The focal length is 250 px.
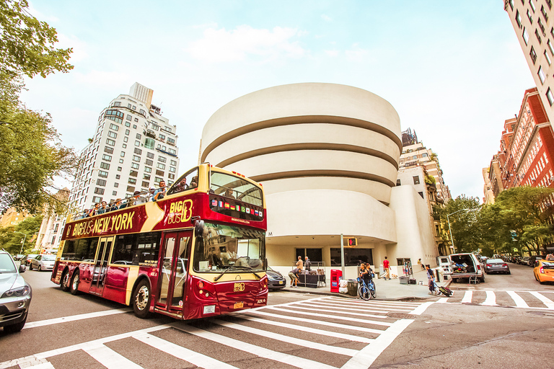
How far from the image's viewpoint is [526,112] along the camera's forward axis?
157 ft

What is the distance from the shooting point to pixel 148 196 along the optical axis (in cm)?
865

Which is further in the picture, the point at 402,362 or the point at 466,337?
the point at 466,337

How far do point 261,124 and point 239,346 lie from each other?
26725mm

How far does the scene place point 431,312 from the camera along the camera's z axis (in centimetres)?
847

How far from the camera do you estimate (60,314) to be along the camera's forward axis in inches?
284

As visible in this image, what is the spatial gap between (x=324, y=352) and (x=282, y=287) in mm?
12111

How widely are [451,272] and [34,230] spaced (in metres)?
82.8

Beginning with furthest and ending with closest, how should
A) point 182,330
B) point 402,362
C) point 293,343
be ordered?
point 182,330, point 293,343, point 402,362

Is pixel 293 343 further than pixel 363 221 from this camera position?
No

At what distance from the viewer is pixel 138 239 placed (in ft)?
26.6

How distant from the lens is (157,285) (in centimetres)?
686

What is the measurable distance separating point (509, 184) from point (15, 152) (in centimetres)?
10405

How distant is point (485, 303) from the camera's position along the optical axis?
33.9 feet

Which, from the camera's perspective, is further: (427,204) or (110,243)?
(427,204)

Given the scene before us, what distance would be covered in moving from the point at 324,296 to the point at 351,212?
1293 cm

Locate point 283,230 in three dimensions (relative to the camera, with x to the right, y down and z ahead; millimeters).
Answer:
(689, 4606, 25312)

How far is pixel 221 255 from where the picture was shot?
6.52 meters

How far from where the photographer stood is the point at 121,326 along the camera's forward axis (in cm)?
621

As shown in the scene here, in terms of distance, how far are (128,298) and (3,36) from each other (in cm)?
831

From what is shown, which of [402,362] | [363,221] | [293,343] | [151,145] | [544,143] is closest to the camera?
[402,362]

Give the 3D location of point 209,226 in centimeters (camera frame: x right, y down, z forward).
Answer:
(-174, 109, 651)

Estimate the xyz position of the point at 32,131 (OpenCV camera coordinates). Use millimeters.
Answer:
(-13051, -2834, 13453)
